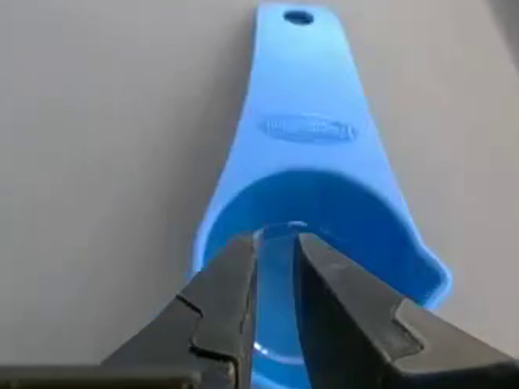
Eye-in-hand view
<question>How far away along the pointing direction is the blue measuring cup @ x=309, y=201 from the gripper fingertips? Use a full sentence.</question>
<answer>The fingertips would draw even with the blue measuring cup @ x=309, y=201 after a forward move of 0.018 m.</answer>
